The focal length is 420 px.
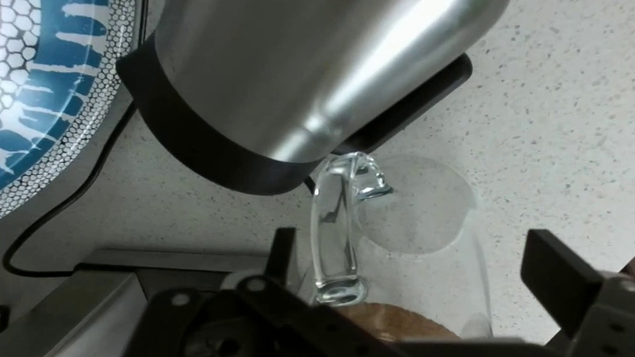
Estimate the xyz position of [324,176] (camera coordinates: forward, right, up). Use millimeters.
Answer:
(353, 6, 1)

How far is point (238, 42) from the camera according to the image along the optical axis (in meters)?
0.20

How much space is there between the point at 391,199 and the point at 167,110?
0.661ft

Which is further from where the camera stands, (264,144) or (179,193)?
(179,193)

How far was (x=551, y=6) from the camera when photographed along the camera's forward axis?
26.9cm

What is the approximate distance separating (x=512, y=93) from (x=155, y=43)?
234 millimetres

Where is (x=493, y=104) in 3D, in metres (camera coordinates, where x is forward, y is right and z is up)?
(0.304, 0.127, 0.054)

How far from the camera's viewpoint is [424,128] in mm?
326

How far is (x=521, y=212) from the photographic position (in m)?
0.33

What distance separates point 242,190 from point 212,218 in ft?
0.60

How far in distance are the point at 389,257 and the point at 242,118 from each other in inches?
8.68

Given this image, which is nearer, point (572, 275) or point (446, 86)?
point (572, 275)

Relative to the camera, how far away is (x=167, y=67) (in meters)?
0.22

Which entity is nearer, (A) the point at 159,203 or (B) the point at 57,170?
(B) the point at 57,170

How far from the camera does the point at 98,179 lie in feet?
1.44

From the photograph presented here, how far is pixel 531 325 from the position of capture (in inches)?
14.76

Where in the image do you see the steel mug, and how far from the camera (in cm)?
(302, 69), 20.1 cm

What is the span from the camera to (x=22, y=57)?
0.33 meters
